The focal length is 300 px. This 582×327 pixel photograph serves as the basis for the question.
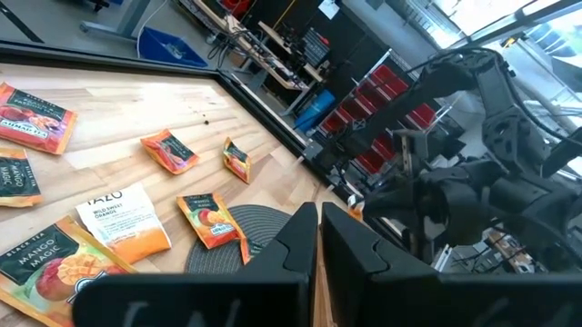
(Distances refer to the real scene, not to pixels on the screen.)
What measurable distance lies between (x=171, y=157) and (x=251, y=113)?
40.2 cm

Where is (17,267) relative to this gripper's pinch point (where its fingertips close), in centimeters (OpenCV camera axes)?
(-19.1, 4.7, 8.2)

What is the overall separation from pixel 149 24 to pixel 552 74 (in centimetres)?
495.4

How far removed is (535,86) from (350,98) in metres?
2.479

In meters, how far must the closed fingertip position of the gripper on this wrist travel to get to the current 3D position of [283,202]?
0.428

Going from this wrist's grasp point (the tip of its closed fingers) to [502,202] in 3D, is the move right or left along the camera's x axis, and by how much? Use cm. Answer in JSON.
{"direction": "right", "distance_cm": 23.4}

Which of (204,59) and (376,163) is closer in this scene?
(204,59)

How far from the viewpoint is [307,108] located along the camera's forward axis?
487.3 centimetres

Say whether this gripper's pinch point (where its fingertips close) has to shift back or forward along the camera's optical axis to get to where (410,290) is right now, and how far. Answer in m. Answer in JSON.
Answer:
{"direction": "back", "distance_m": 0.065}

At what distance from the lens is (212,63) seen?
3.553 m

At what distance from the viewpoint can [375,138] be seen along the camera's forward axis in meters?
0.698

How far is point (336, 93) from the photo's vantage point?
478.1cm

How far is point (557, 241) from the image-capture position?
31.0 centimetres

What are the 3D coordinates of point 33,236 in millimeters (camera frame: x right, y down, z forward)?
(-186, 50, 209)

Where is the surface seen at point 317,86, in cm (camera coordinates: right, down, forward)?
(39.7, -129.4, 477.7)

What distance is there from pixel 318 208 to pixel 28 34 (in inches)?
87.56

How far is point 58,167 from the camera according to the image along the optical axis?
269 millimetres

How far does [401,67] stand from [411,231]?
4706mm

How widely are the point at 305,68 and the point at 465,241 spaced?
14.717 ft

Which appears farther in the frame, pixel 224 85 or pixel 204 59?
pixel 204 59

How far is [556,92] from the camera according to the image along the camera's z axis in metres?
3.859

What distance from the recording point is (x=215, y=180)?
432 mm

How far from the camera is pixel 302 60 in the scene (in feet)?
14.719

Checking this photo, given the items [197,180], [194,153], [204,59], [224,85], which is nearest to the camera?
[197,180]

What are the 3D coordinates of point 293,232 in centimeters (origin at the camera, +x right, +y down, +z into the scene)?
(0.0, 1.8, 7.9)

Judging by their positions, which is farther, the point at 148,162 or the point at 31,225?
the point at 148,162

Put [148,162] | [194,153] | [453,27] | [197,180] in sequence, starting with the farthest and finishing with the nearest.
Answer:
1. [453,27]
2. [194,153]
3. [197,180]
4. [148,162]
